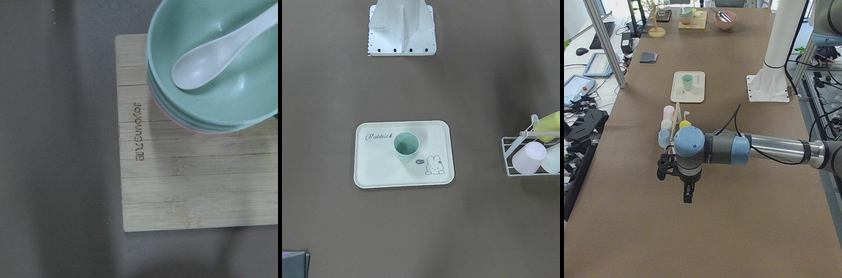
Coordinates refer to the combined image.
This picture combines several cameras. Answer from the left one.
> What distance separates the spot at column 66, row 210 from the camera? Tell me briefly.
About 33.1 cm.
> What distance separates the wooden board located at column 196, row 185 from the camera? Tell me briefly.
About 32.2 cm.
> What distance separates the spot at column 273, row 102 from the camera? Tell me briefly.
About 22.8 cm.
> What distance separates the spot at column 257, row 230 from the camera? Tell me briefly.
About 32.9 cm.
